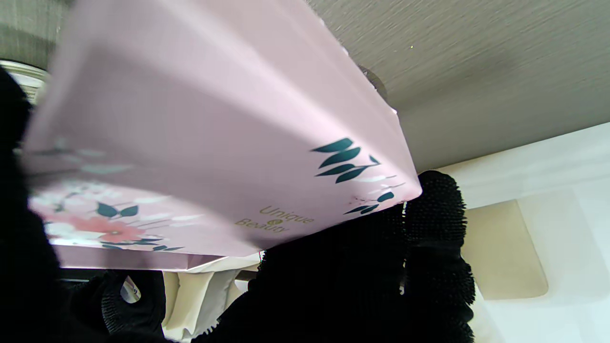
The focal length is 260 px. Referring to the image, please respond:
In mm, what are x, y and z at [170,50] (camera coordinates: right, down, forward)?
(-18, -19, 37)

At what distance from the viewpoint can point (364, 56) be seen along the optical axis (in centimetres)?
20.3

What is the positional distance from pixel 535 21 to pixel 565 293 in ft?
0.89

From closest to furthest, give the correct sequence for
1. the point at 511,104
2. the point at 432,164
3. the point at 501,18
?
the point at 501,18 < the point at 511,104 < the point at 432,164

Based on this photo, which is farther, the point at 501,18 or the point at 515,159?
the point at 515,159

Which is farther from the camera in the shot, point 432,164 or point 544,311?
point 432,164

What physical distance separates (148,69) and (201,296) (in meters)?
0.67

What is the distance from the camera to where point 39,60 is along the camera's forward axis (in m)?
0.21

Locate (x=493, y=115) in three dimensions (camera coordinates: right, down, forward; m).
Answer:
(0.211, -0.072, 0.280)

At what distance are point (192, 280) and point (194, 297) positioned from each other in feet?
0.13

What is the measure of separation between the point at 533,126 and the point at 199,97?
1.283 feet

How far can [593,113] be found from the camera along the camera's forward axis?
0.27 metres

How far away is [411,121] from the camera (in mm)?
294

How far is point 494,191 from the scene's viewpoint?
1.156 feet

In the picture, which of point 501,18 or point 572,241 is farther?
point 572,241

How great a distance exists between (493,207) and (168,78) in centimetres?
42.0

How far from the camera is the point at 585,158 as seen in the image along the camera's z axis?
0.30 metres

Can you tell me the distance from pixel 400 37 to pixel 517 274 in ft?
0.99

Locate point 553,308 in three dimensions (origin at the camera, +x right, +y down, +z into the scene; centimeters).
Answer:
(26.8, 13.3, 26.8)

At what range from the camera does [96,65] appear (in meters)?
0.04

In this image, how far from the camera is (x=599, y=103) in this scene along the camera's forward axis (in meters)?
0.25

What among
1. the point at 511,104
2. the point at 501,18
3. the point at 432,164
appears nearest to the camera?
the point at 501,18

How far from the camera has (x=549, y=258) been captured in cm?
28.9
